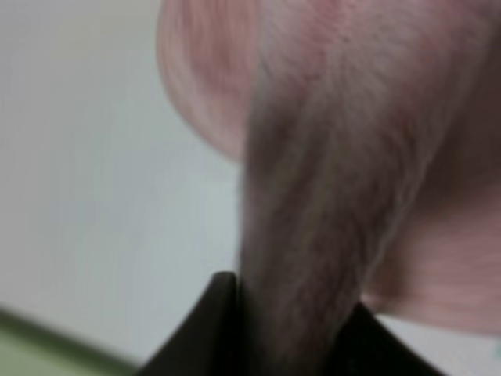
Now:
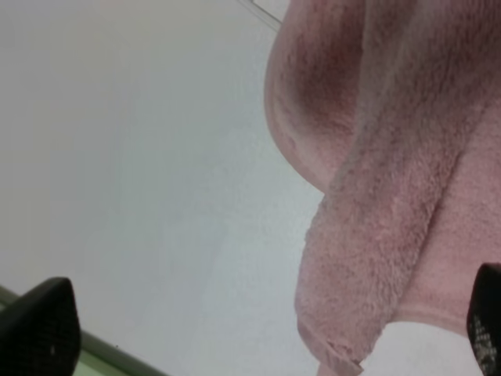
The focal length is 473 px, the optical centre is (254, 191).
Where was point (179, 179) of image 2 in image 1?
[78, 144]
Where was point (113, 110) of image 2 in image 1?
[1, 70]
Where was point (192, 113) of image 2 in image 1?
[86, 72]
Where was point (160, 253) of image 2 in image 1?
[65, 222]
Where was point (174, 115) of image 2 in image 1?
[67, 75]
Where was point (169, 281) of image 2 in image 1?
[77, 250]
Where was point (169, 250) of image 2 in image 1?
[74, 218]
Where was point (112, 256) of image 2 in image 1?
[15, 227]
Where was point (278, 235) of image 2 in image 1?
[184, 199]
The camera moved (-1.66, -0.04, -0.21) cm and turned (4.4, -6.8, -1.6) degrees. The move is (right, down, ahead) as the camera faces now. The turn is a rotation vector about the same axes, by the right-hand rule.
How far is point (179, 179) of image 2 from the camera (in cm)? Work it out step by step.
In image 1: (78, 144)
Lens distortion: small
Corrected for the turn = (78, 144) rotated by (-4.4, 6.8, 1.6) degrees = (141, 178)
Shift in x = 141 - 179 = -38 px
Pixels from centre = 141 - 254 = -113 px
Depth = (focal length * move right - pixels from centre * move ahead) / shift = (473 * (-1.66) - (-113) * (-0.21)) / (-38) = (-785.18 - 23.73) / (-38) = -808.91 / (-38) = 21.3 cm
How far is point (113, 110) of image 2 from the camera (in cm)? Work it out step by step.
In image 1: (1, 70)
Lens distortion: small
Corrected for the turn = (1, 70) rotated by (-4.4, 6.8, 1.6) degrees = (75, 108)
Shift in x = 75 - 113 = -38 px
Pixels from centre = 75 - 254 = -179 px
Depth = (focal length * move right - pixels from centre * move ahead) / shift = (473 * (-1.66) - (-179) * (-0.21)) / (-38) = (-785.18 - 37.59) / (-38) = -822.77 / (-38) = 21.7 cm
